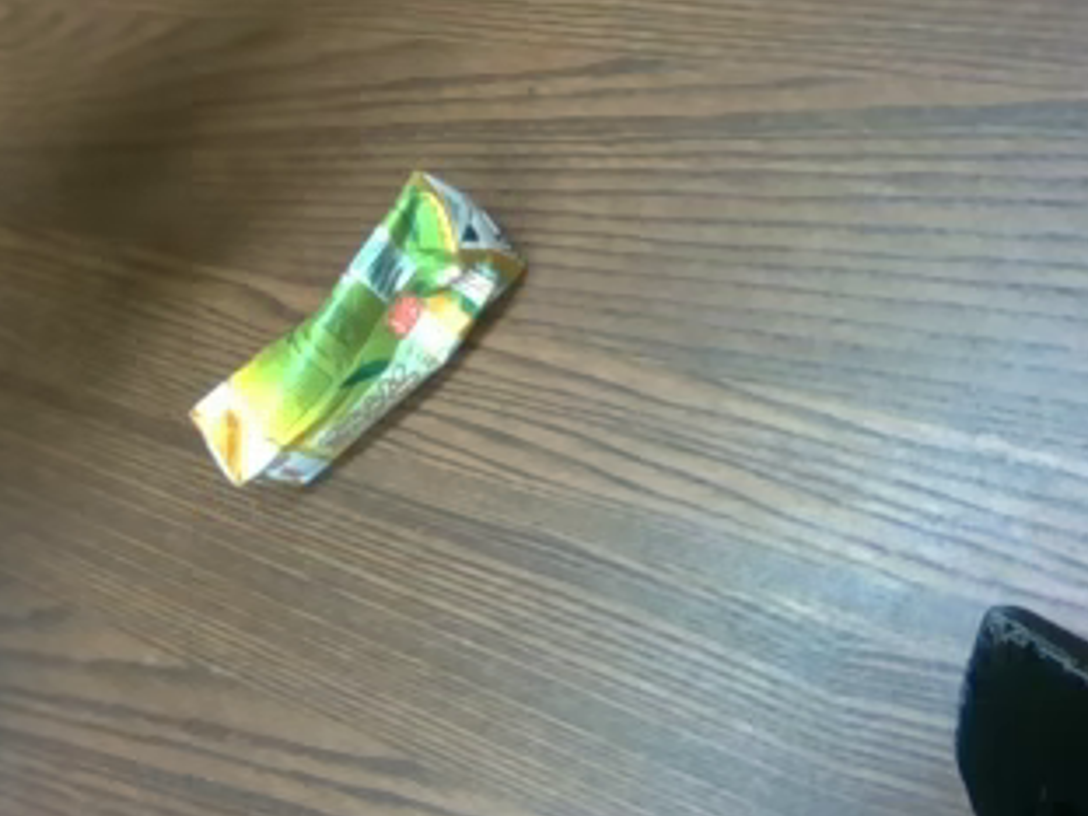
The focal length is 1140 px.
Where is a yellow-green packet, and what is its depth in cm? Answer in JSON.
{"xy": [313, 393], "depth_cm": 41.8}
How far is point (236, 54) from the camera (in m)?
0.553
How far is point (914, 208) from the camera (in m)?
0.397
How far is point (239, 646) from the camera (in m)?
0.460
